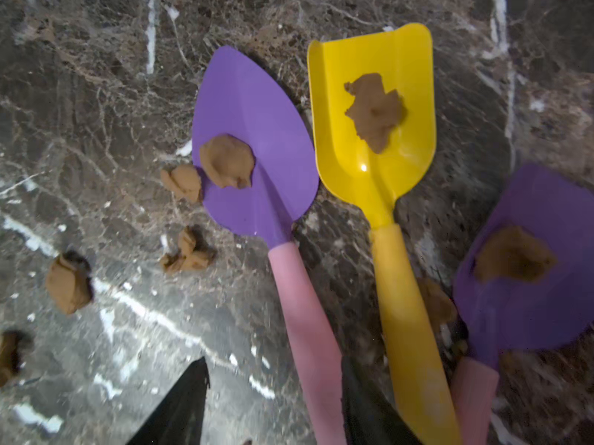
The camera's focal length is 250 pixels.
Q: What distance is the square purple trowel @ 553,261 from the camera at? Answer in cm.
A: 14.4
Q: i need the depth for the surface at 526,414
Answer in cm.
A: 15.5
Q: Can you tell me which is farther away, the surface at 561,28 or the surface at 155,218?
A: surface at 561,28
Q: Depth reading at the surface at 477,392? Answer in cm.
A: 13.8
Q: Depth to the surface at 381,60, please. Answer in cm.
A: 15.0
